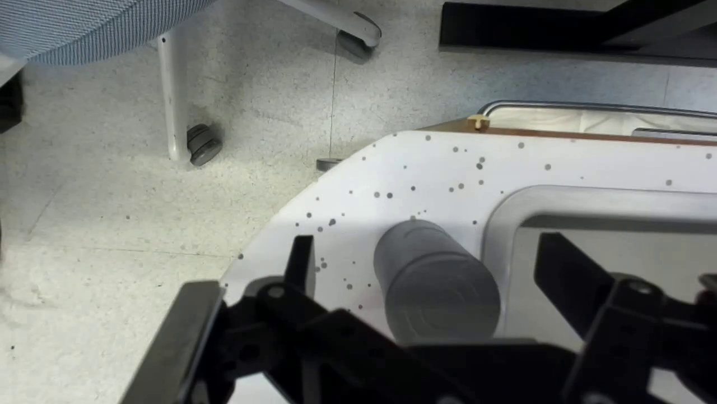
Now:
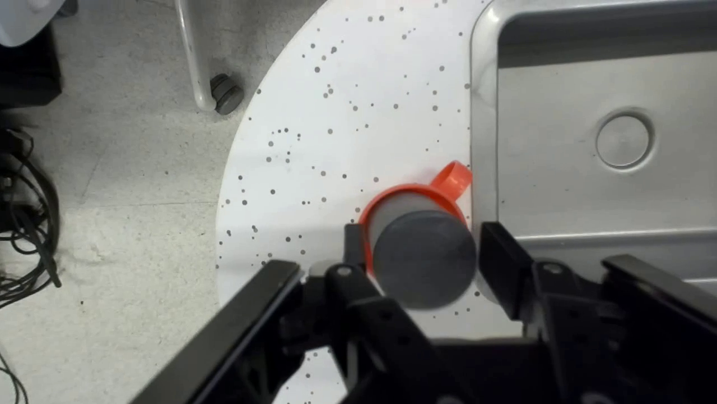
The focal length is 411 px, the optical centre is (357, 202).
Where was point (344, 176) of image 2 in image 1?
hidden
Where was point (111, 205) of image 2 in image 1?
[61, 245]
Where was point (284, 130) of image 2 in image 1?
hidden
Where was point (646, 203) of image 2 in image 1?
hidden
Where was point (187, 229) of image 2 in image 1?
[143, 278]
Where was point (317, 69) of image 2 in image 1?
hidden
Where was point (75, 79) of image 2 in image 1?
[39, 108]
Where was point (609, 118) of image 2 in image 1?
hidden
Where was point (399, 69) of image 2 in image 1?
hidden
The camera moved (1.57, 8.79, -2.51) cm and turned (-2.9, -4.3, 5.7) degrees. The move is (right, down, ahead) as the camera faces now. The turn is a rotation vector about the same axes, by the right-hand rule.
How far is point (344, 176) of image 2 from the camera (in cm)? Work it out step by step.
Same point in image 1: hidden, so can't triangulate
Depth by eye ~ 24.8 cm
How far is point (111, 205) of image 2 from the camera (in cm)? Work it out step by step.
Same point in image 1: (61, 245)
Lens distortion: small
With the camera's turn undone = (61, 245) rotated by (2.9, 4.3, -5.7) degrees = (111, 249)
Parallax in y = 249 - 205 = 44 px
Pixels from centre = 249 - 202 = 47 px
Depth = (focal length * move down - pixels from centre * move ahead) / parallax = (411 * 8.79 - 47 * (-2.51)) / 44 = (3612.69 - (-117.97)) / 44 = 3730.66 / 44 = 84.8 cm
